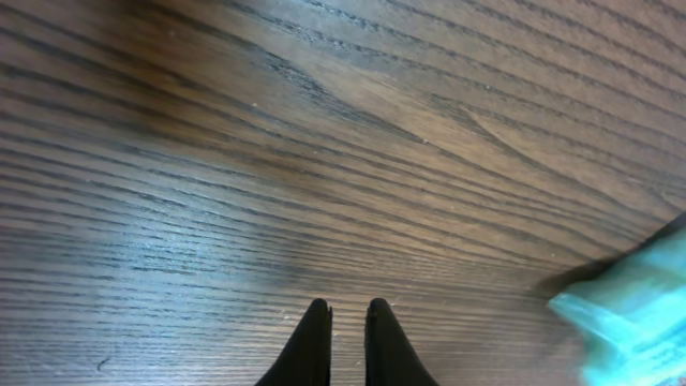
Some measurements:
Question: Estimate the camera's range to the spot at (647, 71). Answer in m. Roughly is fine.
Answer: It's roughly 0.14 metres from the lens.

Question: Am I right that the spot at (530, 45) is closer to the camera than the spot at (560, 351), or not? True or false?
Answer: True.

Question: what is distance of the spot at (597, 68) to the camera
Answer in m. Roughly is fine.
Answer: 0.13 metres from the camera.

